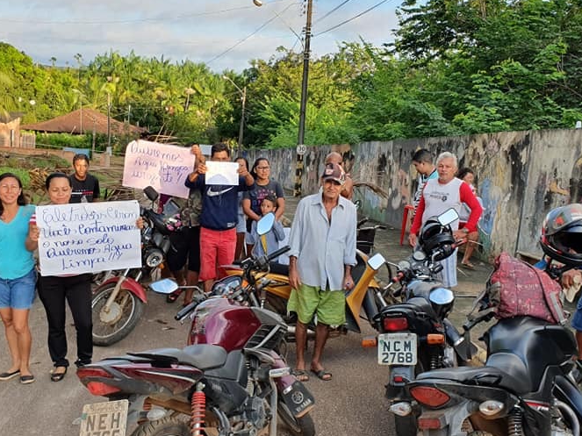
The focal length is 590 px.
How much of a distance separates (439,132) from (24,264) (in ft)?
37.7

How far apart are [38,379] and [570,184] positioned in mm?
7045

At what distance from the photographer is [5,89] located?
53295mm

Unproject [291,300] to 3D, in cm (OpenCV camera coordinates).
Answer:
(1, 72, 523)

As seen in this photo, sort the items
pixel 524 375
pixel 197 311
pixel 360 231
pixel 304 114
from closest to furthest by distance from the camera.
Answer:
pixel 524 375 → pixel 197 311 → pixel 360 231 → pixel 304 114

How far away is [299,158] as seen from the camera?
2288 cm

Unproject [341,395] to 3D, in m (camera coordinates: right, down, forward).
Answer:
(0.41, 1.43, 4.82)

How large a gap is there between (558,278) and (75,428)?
10.8ft

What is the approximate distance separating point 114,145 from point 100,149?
206cm

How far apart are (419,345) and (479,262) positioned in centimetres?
697

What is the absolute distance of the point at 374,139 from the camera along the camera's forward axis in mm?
18965

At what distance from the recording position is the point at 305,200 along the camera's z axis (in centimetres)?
505

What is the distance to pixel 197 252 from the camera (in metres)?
7.11

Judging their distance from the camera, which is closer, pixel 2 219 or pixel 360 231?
pixel 2 219

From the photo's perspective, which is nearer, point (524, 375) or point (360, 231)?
point (524, 375)

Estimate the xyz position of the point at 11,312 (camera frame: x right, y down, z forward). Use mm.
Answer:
(-2201, 746, 4743)

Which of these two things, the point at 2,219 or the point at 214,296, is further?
the point at 2,219

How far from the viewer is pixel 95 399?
4.56 meters

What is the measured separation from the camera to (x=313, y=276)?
4.94 m

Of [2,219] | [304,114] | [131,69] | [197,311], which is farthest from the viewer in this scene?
[131,69]

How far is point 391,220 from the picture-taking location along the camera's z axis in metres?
14.9

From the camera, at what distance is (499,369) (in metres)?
2.75

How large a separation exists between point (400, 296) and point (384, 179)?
35.8 feet
